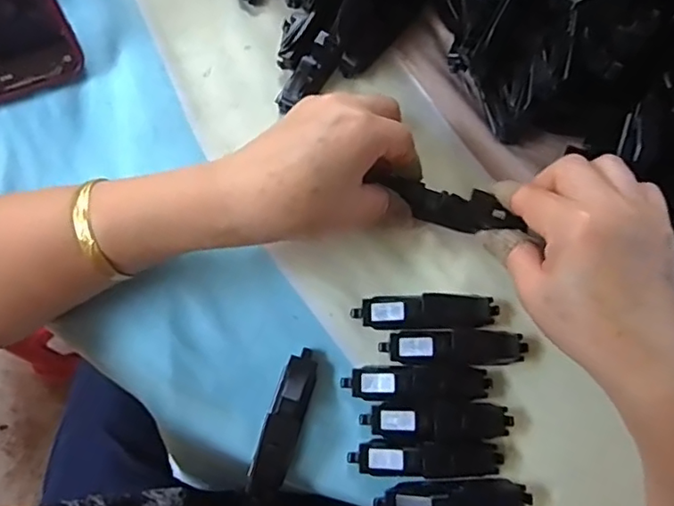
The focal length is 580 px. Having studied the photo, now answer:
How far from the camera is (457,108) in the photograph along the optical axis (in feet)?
1.221

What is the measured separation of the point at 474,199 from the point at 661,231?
0.096m

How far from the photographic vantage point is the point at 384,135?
29.1 cm

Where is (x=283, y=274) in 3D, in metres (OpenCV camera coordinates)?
(-0.031, 0.013, 0.343)

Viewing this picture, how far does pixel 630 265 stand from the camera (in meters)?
0.269

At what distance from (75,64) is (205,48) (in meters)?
0.080

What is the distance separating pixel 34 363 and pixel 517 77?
3.536 ft

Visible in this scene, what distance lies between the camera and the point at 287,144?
28.5 centimetres

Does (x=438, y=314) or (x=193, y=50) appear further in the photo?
(x=193, y=50)

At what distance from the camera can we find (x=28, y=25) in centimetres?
33.8

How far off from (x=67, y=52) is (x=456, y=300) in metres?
0.276

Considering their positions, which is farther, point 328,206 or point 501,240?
point 501,240

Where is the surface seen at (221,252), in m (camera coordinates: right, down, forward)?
(-0.067, 0.000, 0.338)

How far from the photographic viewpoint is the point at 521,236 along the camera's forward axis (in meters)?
0.322

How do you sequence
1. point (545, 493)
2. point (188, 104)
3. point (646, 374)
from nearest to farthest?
point (646, 374) → point (545, 493) → point (188, 104)

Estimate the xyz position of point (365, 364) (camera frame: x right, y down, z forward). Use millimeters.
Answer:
(16, 64, 331)

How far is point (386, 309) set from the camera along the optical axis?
1.070 feet

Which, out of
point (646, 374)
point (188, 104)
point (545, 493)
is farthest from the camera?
point (188, 104)

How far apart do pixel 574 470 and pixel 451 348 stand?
96 mm

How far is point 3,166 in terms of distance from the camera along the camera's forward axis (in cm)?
35.3

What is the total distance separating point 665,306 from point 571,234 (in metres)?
0.054

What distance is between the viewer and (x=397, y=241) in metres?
0.350
